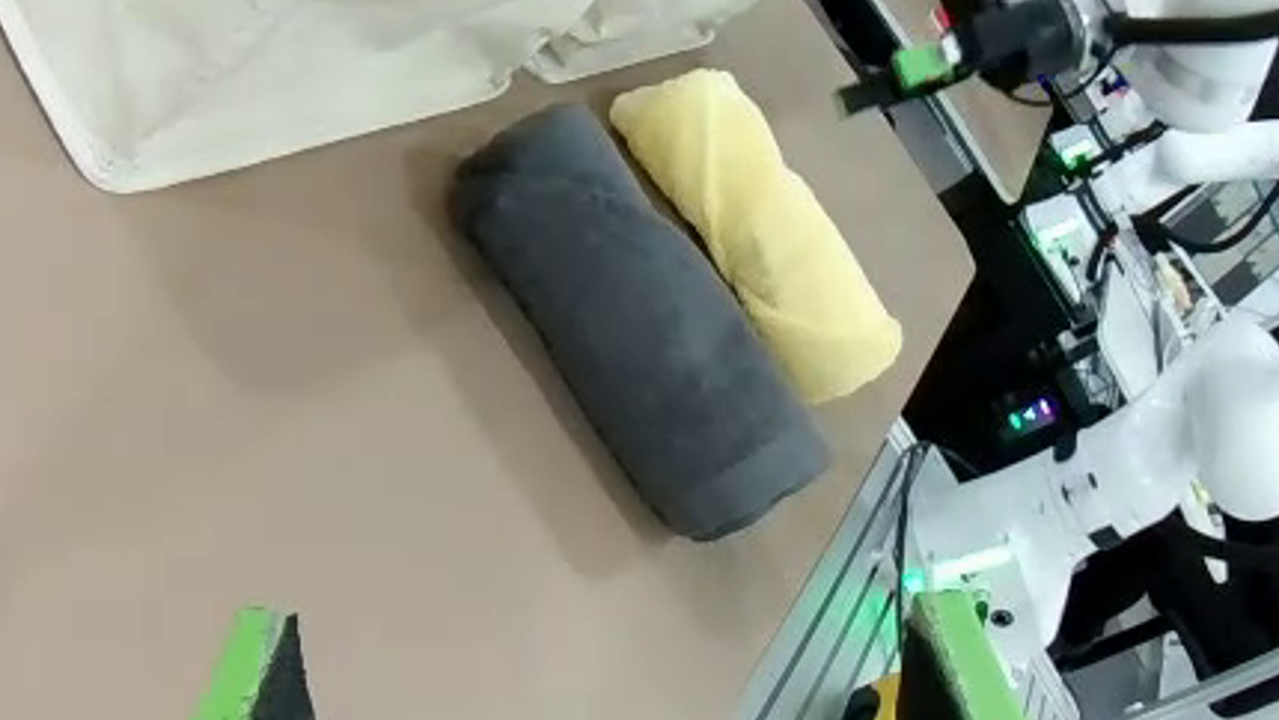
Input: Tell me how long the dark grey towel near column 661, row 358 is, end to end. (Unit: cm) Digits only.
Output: 20.4
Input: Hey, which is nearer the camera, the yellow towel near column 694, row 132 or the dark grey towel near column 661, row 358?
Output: dark grey towel
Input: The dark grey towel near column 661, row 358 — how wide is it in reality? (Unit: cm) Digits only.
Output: 8.2
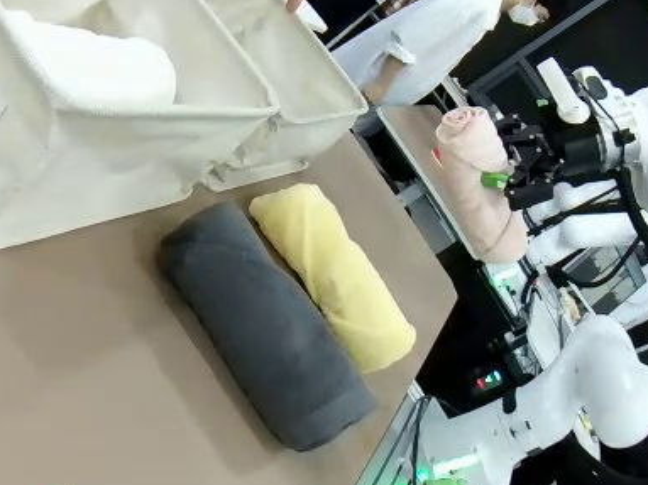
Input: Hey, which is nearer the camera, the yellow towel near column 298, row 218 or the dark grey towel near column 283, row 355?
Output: dark grey towel
